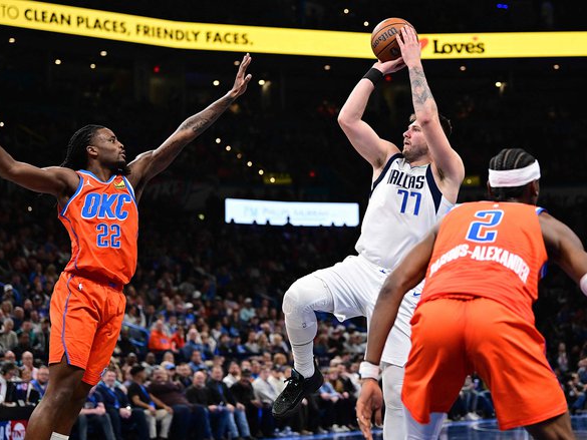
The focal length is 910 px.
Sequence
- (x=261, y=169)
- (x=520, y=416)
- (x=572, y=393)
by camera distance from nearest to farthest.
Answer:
(x=520, y=416) → (x=572, y=393) → (x=261, y=169)

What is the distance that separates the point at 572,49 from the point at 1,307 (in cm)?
2067

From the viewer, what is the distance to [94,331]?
6.17 m

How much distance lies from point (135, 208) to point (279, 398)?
173cm

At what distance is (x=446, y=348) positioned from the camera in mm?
4037

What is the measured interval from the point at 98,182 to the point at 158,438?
27.3ft

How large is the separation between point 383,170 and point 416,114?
27.2 inches

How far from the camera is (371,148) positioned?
254 inches

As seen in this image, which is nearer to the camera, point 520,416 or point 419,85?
point 520,416

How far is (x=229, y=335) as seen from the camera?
18930mm

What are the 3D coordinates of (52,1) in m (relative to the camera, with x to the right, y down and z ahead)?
(-6.32, -5.74, 24.12)

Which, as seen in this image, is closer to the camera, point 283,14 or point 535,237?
point 535,237

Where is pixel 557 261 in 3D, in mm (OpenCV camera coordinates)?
(1224, 191, 4223)

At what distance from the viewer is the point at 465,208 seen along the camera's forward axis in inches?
172

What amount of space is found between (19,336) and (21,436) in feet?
9.73

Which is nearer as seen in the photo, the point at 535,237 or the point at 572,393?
the point at 535,237

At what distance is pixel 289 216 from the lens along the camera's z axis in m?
28.5

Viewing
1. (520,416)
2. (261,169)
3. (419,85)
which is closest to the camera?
(520,416)

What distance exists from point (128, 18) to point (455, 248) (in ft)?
73.8

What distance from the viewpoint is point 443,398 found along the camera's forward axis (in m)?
4.17

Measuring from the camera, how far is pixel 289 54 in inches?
1094

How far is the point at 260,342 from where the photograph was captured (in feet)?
60.5

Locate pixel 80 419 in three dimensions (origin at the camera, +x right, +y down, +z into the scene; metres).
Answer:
(-2.95, 2.77, 12.72)
